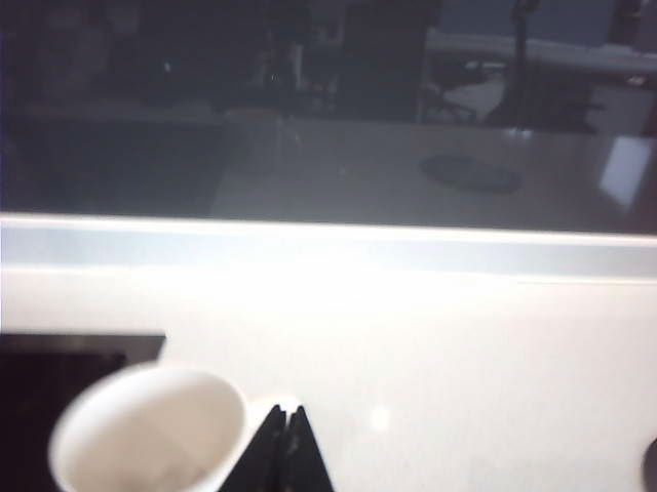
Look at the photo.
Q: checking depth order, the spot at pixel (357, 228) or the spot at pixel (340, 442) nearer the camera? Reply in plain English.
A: The spot at pixel (340, 442) is nearer.
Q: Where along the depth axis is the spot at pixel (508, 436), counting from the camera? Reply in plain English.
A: I'd say 337 millimetres.
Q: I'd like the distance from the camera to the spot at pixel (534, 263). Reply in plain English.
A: Estimated at 551 millimetres.
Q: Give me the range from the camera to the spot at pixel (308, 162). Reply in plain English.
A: The spot at pixel (308, 162) sits about 479 millimetres away.
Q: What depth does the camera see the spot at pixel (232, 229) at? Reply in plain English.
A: 485 millimetres or so.
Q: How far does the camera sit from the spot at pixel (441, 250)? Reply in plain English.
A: 529 millimetres.
